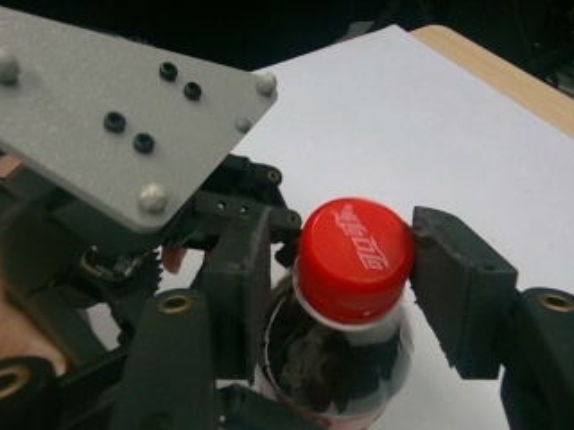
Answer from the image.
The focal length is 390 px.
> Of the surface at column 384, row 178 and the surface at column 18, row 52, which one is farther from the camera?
surface at column 384, row 178
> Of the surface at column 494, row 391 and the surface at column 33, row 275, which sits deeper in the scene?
surface at column 494, row 391
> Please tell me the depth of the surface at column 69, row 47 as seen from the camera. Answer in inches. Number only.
2.9
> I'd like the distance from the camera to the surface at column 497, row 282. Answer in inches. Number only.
3.4
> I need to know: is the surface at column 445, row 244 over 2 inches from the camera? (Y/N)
Y
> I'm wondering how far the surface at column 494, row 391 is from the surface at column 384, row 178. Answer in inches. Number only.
7.9
